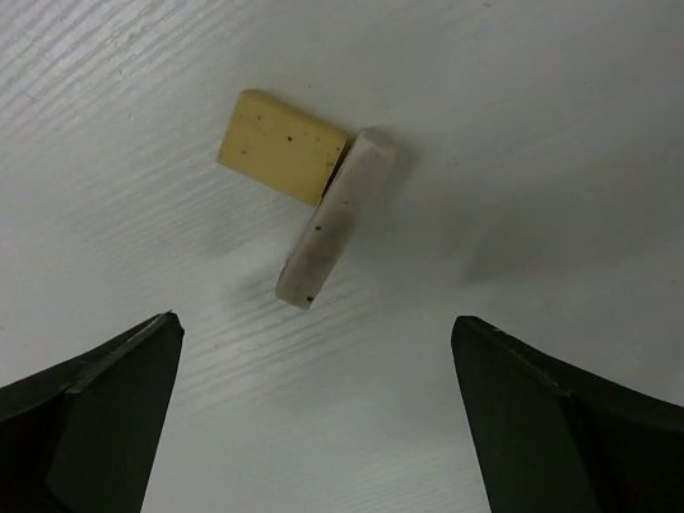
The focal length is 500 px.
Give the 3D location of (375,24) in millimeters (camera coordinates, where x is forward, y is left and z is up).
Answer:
(136, -9, 63)

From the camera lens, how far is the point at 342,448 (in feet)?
0.637

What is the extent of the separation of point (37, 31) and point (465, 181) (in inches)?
5.25

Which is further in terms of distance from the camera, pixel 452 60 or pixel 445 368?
pixel 445 368

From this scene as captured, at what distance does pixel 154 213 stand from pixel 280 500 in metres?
0.130

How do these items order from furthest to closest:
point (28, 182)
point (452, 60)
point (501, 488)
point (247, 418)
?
point (247, 418)
point (28, 182)
point (452, 60)
point (501, 488)

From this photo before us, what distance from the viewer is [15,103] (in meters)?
0.149

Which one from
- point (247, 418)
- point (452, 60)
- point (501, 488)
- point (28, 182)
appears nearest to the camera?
point (501, 488)

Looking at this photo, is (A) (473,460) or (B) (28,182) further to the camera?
(A) (473,460)

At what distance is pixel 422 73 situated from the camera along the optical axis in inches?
5.50

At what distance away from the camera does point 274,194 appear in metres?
0.156

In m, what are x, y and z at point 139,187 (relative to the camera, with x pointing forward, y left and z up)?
(0.157, 0.065, 0.022)

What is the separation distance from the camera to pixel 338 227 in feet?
0.456

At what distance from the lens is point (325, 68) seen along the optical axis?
0.141m

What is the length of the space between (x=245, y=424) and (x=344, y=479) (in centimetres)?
4.6

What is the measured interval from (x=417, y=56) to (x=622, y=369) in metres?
0.123

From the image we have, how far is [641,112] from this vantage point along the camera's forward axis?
0.141 meters

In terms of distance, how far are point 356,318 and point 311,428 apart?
0.169 feet

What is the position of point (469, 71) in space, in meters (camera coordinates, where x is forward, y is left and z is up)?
(0.139, -0.035, 0.051)

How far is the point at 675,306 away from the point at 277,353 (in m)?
0.131

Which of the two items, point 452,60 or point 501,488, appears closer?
point 501,488

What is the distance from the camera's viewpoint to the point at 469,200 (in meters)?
0.153

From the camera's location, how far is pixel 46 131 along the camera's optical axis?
152mm
